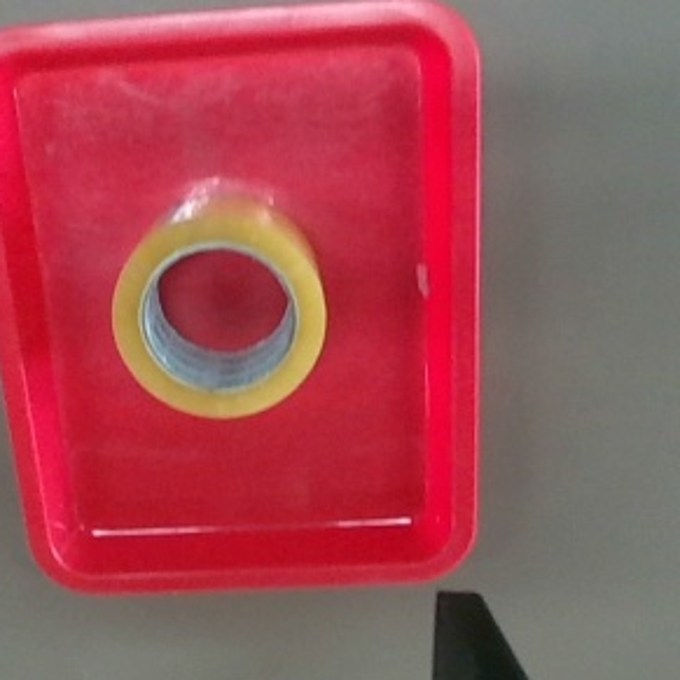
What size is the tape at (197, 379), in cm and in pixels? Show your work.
Real size ≈ 11.5 cm
Edge pixels: (132, 370), (311, 251)
Size in pixels = √((311 − 132)² + (370 − 251)²) = 215 px
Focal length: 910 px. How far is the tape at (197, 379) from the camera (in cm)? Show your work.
Distance = focal length × real size ÷ size in pixels = 910 × 11.5 ÷ 215 = 48.7 cm
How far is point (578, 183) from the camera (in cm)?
49.1
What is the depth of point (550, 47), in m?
0.471
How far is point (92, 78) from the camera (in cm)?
48.6
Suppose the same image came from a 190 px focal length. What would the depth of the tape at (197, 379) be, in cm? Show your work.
Distance = focal length × real size ÷ size in pixels = 190 × 11.5 ÷ 215 = 10.2 cm
